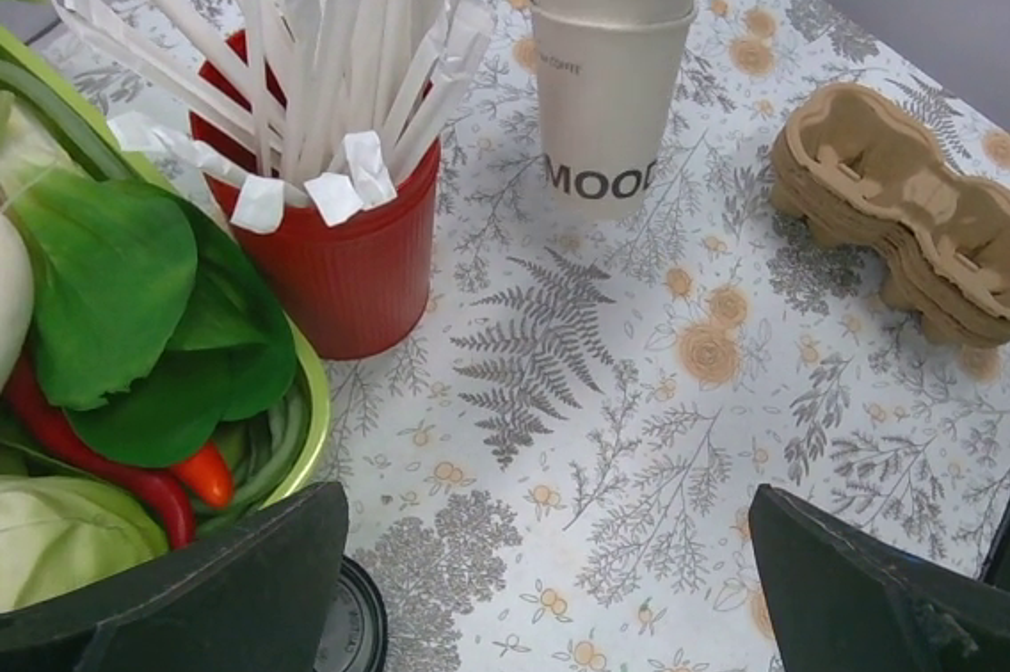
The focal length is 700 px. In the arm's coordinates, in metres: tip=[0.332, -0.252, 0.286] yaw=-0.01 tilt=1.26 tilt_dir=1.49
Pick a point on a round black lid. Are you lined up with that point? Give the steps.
Round black lid: at (352, 642)
Going straight down, the gripper lands at: (454, 617)
Gap right in the image ≈ -0.051 m
Gap up in the image ≈ -0.017 m
Image right, in the arm's axes = (cos(yaw), sin(yaw)) = (cos(-0.01), sin(-0.01)) = (1.000, -0.010)
Image up, in the arm's axes = (-sin(yaw), cos(yaw)) = (0.010, 1.000)
Move = gap right · image right + gap up · image up = -0.051 · (1.000, -0.010) + (-0.017) · (0.010, 1.000) = (-0.051, -0.016) m
New position = tip + move = (0.332, -0.252) + (-0.051, -0.016) = (0.281, -0.268) m
Length of the move = √((-0.051)² + (-0.016)²) = 0.053 m
Lined up (within 0.02 m)? 0.053 ≥ 0.02, so no
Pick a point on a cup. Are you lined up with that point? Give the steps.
Cup: at (607, 73)
Going straight down, the gripper lands at: (454, 617)
Gap right in the image ≈ 0.049 m
Gap up in the image ≈ 0.246 m
Image right, in the arm's axes = (cos(yaw), sin(yaw)) = (cos(-0.01), sin(-0.01)) = (1.000, -0.010)
Image up, in the arm's axes = (-sin(yaw), cos(yaw)) = (0.010, 1.000)
Move = gap right · image right + gap up · image up = 0.049 · (1.000, -0.010) + 0.246 · (0.010, 1.000) = (0.051, 0.246) m
New position = tip + move = (0.332, -0.252) + (0.051, 0.246) = (0.383, -0.006) m
Length of the move = √(0.051² + 0.246²) = 0.251 m
Lined up (within 0.02 m)? 0.251 ≥ 0.02, so no
